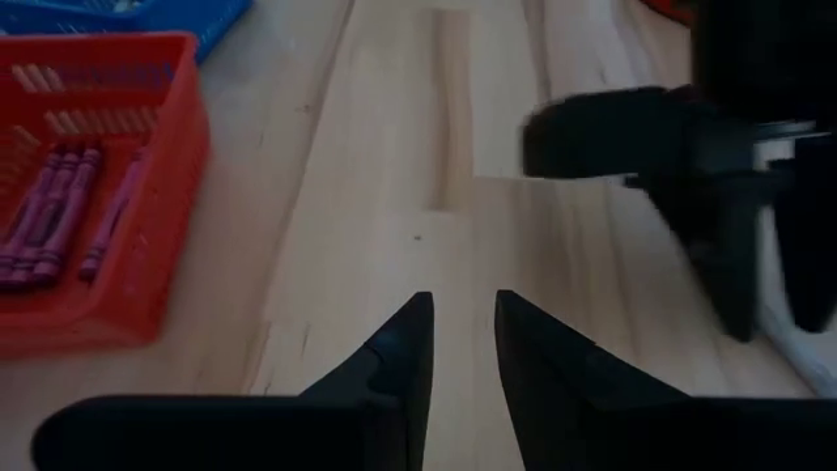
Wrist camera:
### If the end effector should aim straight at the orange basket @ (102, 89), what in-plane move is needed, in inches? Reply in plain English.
7.0 inches to the left and 2.0 inches up.

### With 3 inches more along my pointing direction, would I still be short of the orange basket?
Yes

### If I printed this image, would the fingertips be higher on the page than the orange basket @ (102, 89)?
No.

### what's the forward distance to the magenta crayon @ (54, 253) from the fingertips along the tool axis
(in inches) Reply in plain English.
3.1 inches forward.

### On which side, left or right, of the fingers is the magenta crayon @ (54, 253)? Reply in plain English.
Should be left.

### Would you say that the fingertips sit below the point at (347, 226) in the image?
Yes.

